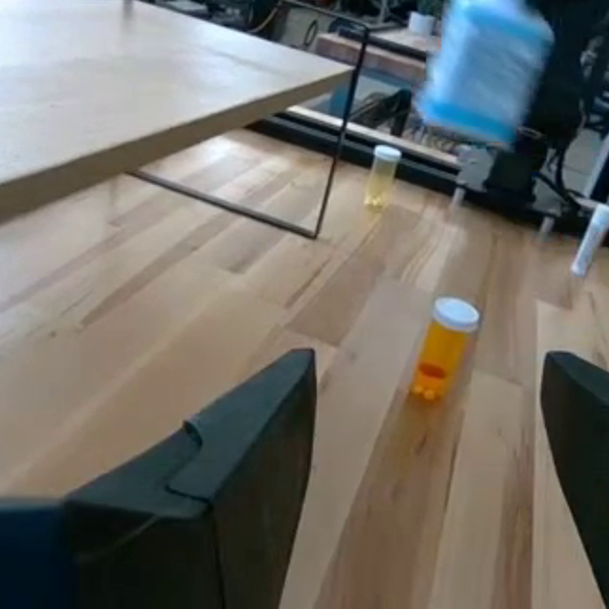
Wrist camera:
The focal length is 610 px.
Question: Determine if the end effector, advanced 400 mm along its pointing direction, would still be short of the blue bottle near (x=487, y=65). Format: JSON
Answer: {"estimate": false}

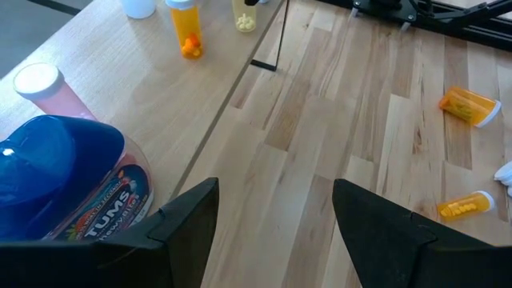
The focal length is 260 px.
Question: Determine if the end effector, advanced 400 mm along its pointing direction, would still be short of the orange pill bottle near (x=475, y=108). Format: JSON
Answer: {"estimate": false}

